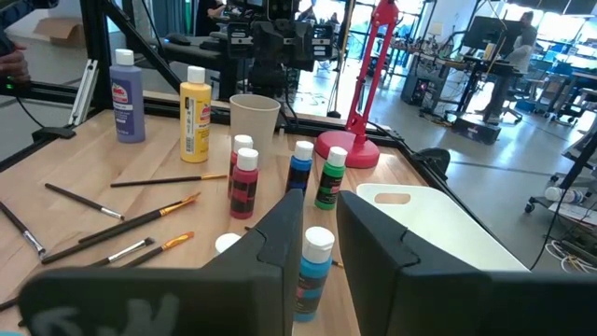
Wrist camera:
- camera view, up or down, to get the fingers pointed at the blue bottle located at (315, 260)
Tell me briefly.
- In the picture, down.
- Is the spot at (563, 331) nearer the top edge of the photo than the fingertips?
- No.
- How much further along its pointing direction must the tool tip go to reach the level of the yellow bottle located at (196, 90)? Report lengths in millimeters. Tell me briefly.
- Approximately 399 millimetres.
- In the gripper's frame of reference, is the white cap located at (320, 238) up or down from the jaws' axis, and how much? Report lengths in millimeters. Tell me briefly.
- Shift 95 millimetres down to line up.
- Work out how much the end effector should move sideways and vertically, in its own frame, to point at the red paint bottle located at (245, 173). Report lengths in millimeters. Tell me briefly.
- It's 77 millimetres to the left and 88 millimetres down.
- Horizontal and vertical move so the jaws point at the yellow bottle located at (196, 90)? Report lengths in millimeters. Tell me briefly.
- Roughly 170 millimetres to the left and 5 millimetres up.
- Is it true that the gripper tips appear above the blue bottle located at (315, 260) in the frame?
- Yes.
